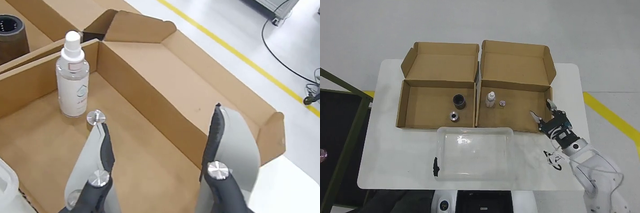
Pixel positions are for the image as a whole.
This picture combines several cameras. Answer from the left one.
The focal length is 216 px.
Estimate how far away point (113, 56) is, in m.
0.360
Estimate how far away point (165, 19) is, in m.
1.801
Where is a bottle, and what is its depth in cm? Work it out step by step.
Location: (72, 81)
Endpoints: (56, 73), (89, 74)
Size in pixels = √((89 - 56)² + (74 - 73)²) = 33 px
Actual size ≈ 4.0 cm
Distance from the camera = focal length · actual size / size in pixels = 216 · 4.0 / 33 = 26.2 cm
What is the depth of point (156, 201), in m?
0.316
